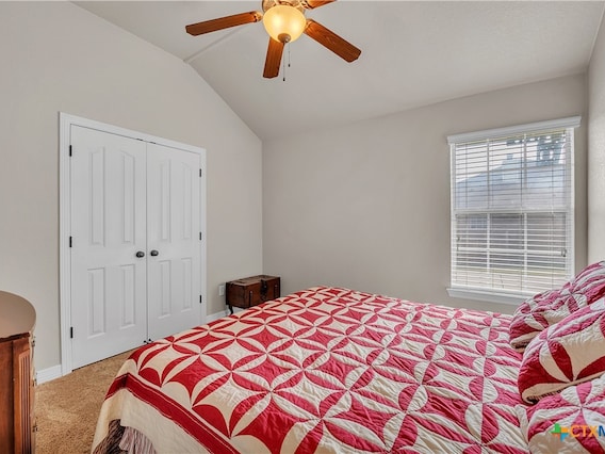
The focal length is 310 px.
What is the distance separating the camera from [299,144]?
13.5ft

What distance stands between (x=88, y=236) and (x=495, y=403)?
3.02 meters

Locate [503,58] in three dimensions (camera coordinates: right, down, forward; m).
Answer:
(1.64, -1.38, 2.56)

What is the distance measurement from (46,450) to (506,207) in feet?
12.2

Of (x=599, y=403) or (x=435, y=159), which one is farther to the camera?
(x=435, y=159)

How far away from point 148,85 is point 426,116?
2834 mm

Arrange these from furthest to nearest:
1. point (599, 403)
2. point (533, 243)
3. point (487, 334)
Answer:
point (533, 243) → point (487, 334) → point (599, 403)

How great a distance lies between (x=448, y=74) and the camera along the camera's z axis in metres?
2.82

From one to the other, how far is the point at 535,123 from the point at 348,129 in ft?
5.87

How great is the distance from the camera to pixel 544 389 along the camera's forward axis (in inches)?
39.1

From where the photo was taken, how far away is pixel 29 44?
2.35m

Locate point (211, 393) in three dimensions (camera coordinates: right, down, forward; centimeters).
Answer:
(-33, 60, 113)

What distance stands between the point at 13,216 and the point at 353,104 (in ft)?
10.5

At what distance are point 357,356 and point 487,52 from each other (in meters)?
2.62

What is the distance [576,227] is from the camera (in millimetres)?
2569

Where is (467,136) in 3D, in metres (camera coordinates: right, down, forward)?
(1.55, -0.85, 2.96)

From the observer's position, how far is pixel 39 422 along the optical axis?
1.92 meters

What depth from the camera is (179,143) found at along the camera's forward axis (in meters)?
3.40

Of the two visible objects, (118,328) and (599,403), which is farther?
(118,328)

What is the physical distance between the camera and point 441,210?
314 cm

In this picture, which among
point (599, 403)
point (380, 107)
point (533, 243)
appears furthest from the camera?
point (380, 107)

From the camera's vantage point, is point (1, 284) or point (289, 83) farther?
point (289, 83)

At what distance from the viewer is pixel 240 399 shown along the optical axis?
1.08m
